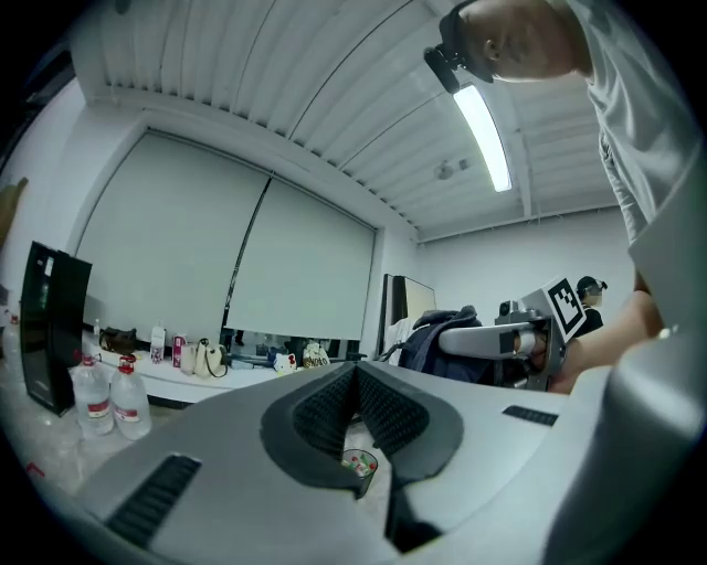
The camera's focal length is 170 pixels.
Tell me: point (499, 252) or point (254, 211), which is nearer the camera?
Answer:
Point (254, 211).
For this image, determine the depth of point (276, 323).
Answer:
1.69 m.
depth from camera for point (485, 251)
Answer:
2.32 m.
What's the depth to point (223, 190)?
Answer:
1.39 m.
